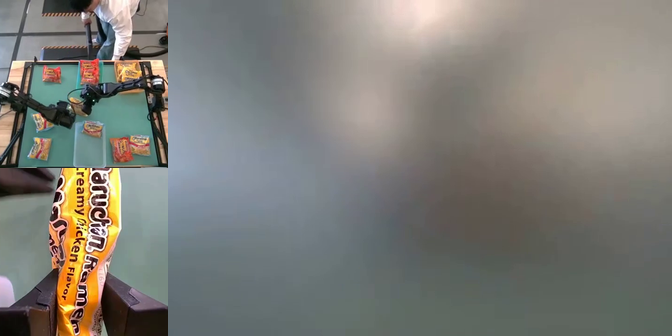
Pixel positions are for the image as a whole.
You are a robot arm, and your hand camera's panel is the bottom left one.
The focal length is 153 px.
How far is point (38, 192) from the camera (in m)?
0.17
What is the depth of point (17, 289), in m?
0.20
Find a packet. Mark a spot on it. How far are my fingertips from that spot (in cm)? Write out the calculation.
Where the fingertips would meet: pixel (82, 277), depth ≈ 10.9 cm
Packet: pixel (79, 301), depth ≈ 7.5 cm
Ahead = object depth − fingertip depth = 7.5 − 10.9 = -3.4 cm
Right of the fingertips ≈ -0.5 cm
Down from the fingertips ≈ 0.6 cm
Total distance = √(ahead² + right² + down²) = √((-3.4)² + (-0.5)² + 0.6²) = 3.5 cm
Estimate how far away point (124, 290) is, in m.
0.07
